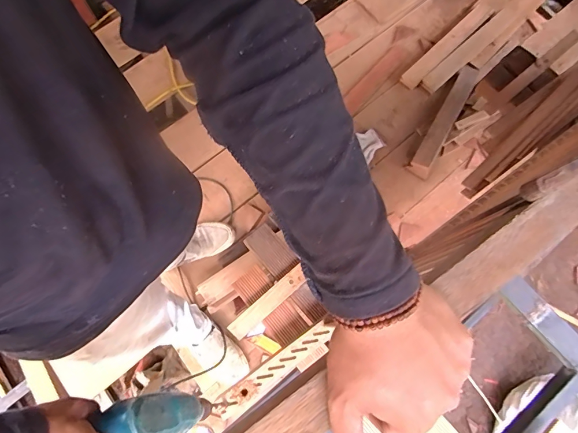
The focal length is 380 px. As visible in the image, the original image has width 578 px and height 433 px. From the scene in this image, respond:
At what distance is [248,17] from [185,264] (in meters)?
1.083

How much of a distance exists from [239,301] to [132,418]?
0.776 meters

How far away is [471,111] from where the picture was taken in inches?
53.79

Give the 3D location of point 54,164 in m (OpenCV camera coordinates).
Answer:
(-0.141, -0.031, 0.228)

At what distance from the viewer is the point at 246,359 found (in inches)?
44.36

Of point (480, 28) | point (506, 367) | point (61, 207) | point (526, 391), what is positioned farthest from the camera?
point (506, 367)

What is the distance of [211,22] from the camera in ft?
0.729

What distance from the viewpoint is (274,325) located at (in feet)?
2.569

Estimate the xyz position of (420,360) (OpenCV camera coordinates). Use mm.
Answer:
(87, 95, 254)

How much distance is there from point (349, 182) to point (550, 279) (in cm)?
222.8

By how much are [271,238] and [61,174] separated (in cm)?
59.9

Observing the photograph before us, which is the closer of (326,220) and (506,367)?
(326,220)

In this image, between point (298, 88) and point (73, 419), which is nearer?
point (298, 88)

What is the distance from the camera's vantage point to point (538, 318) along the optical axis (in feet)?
2.681

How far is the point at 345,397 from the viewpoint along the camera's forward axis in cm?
25.3

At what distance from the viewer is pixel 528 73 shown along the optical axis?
3.081 feet

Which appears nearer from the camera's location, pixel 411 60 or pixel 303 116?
pixel 303 116

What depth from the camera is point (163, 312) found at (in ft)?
2.570

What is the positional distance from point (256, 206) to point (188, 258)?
28.4 centimetres

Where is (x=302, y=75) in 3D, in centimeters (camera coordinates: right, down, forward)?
(0.8, -8.4, 22.9)

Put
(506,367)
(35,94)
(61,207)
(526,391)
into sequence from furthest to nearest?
(506,367), (526,391), (61,207), (35,94)

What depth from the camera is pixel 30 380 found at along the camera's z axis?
1.193 meters

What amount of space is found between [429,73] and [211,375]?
1.297m
